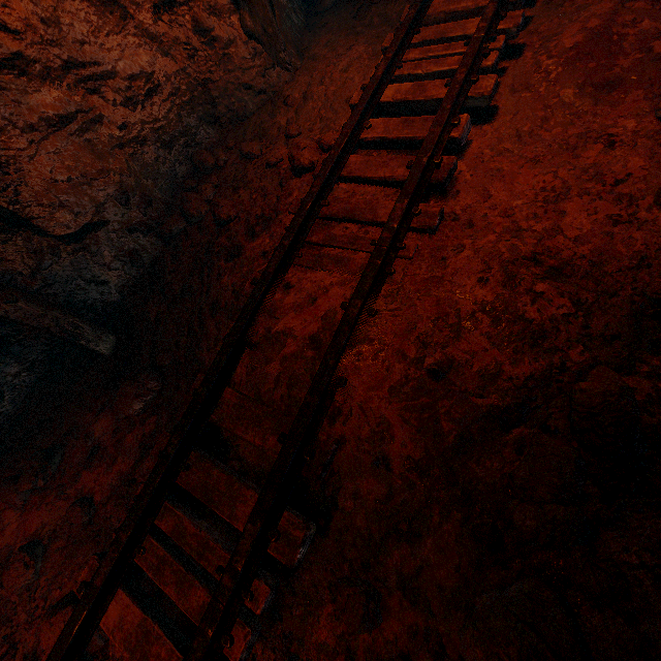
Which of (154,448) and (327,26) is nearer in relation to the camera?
(154,448)

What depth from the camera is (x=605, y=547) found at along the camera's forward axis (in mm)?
1330

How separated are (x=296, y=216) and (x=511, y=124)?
68.6 inches

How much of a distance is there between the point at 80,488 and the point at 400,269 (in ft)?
9.27

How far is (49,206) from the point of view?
9.14ft

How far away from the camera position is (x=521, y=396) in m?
1.60

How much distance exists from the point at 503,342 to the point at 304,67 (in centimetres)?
401

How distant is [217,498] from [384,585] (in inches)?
38.1

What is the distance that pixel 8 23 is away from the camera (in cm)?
235

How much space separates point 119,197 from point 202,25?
1.95 m

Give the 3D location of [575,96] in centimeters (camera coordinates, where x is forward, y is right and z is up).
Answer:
(238, 177, 169)

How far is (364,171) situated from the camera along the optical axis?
250 centimetres

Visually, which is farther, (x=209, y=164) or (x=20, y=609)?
(x=209, y=164)

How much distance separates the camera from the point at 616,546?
133 cm

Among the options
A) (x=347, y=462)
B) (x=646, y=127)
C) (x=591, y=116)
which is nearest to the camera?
(x=347, y=462)

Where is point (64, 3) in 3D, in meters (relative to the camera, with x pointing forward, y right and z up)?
(2.66, -2.14, 2.63)

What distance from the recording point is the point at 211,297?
273cm

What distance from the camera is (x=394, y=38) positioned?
295cm

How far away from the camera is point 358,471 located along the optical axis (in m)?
1.75

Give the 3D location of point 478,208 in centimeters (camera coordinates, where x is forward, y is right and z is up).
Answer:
(217, 97, 80)

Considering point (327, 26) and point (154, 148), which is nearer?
point (154, 148)

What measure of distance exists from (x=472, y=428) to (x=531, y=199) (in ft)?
4.94

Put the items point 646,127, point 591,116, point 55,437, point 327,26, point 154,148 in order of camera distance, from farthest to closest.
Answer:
point 327,26, point 154,148, point 55,437, point 591,116, point 646,127
